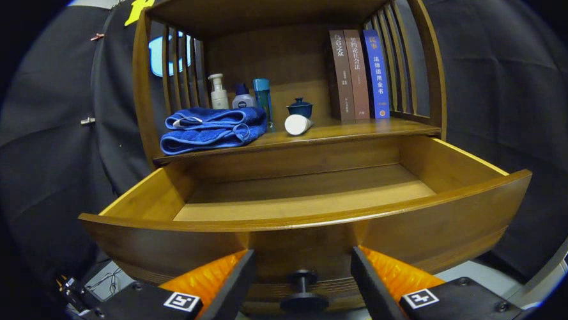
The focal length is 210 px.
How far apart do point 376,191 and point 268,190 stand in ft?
0.68

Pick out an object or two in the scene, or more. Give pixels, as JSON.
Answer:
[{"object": "drawer knob", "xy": [301, 292]}, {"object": "worktop", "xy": [335, 132]}]

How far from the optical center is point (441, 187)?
0.28 metres

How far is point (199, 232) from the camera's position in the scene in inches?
5.06

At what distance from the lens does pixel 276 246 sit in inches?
5.03

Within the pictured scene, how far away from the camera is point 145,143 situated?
0.32 metres

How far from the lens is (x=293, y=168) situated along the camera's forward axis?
1.465 feet

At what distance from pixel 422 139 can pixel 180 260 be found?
41.4 centimetres

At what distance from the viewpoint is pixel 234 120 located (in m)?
0.35

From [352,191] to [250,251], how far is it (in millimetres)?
273

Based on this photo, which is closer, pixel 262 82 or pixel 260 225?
pixel 260 225

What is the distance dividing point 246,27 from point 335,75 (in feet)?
1.18

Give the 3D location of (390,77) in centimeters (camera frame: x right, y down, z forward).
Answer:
(26.9, -25.1, 45.4)

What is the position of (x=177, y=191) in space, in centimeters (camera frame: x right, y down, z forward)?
(-21.2, 6.7, 37.1)

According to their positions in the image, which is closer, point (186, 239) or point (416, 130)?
point (186, 239)

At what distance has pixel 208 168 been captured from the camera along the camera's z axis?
0.45m

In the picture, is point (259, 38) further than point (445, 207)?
Yes

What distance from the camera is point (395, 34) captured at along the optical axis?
1.210 feet
